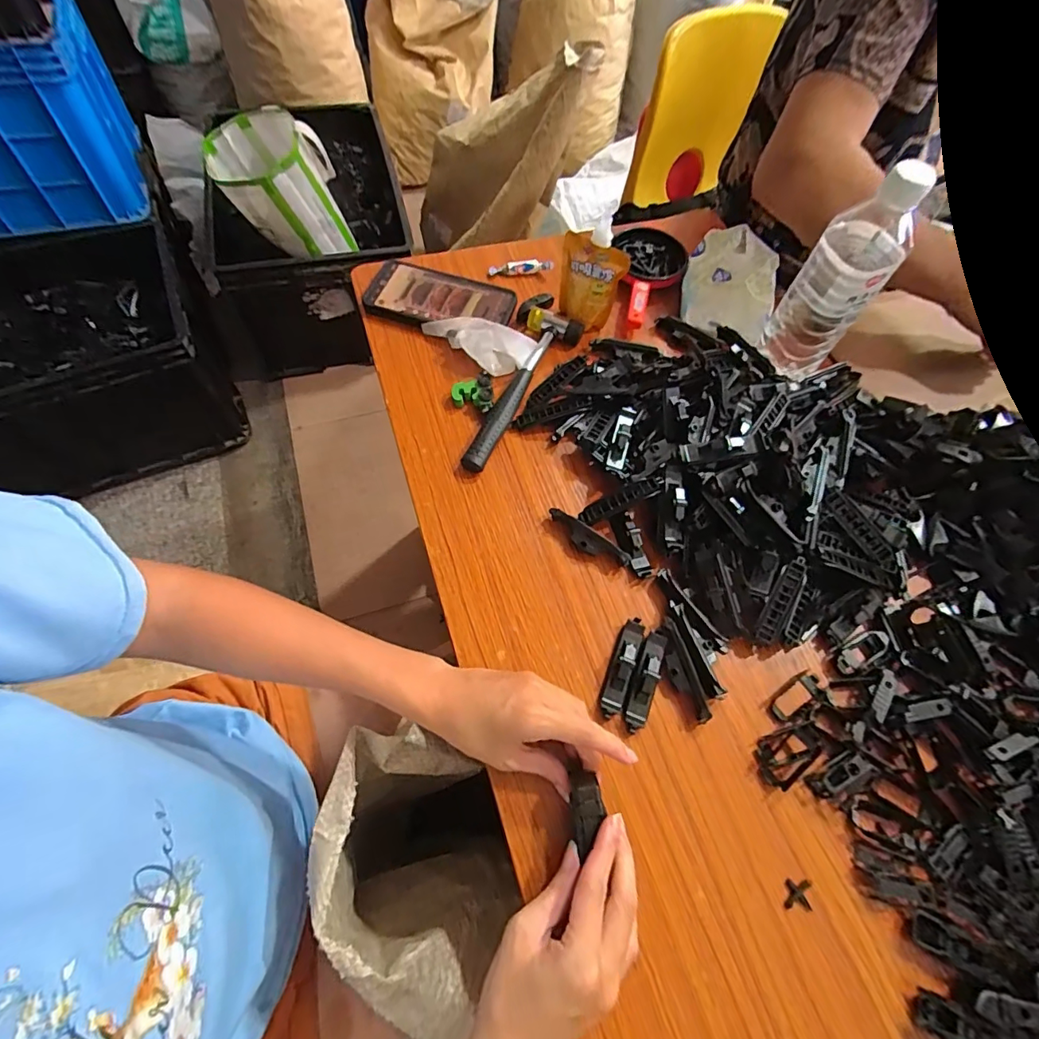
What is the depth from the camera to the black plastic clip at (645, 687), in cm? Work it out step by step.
Edges: (662, 629), (629, 733)
True size across the view ~ 8.4 cm
Size in pixels = sqrt((662 - 629)**2 + (733 - 629)**2) = 109 px
Focal length ~ 500 px
Depth = focal length * true size / size in pixels = 500 * 8.4 / 109 = 38.5 cm
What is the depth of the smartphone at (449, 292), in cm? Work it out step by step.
Edges: (370, 284), (511, 320)
True size across the view ~ 16.3 cm
Size in pixels = sqrt((511 - 370)**2 + (320 - 284)**2) = 146 px
Depth = focal length * true size / size in pixels = 500 * 16.3 / 146 = 55.8 cm
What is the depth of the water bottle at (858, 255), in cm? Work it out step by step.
Edges: (924, 161), (775, 369)
True size across the view ~ 23.4 cm
Size in pixels = sqrt((924 - 775)**2 + (369 - 161)**2) = 256 px
Depth = focal length * true size / size in pixels = 500 * 23.4 / 256 = 45.7 cm
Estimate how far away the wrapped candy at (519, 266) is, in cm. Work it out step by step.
Edges: (487, 272), (552, 264)
True size across the view ~ 7.9 cm
Size in pixels = sqrt((552 - 487)**2 + (272 - 264)**2) = 65 px
Depth = focal length * true size / size in pixels = 500 * 7.9 / 65 = 60.8 cm
